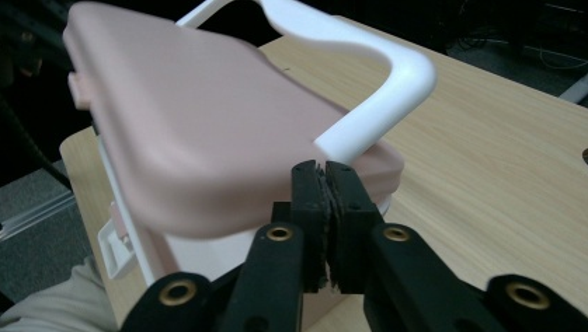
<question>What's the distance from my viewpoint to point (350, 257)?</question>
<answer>Depth: 76 millimeters.</answer>
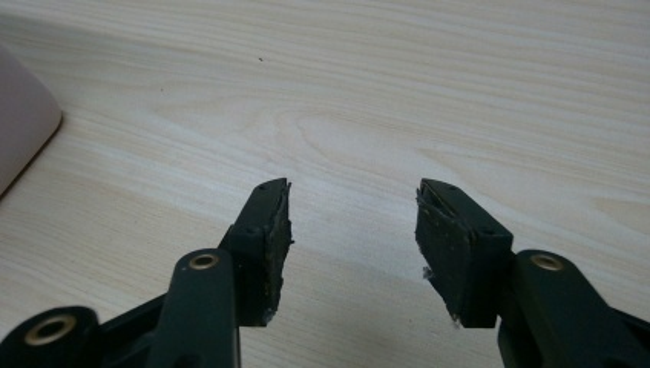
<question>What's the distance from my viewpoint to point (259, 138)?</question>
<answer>Depth: 186 millimeters.</answer>
